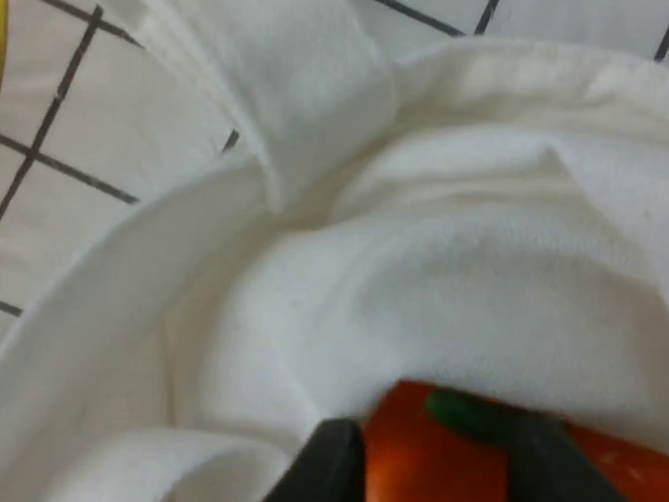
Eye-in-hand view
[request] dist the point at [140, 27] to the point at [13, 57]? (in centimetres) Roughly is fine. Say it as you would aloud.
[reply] four centimetres
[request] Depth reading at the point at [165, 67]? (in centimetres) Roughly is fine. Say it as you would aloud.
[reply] twenty-three centimetres
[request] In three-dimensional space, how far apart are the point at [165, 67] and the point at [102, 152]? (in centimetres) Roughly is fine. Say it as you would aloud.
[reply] three centimetres
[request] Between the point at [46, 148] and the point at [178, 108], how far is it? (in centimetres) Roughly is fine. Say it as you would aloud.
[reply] four centimetres
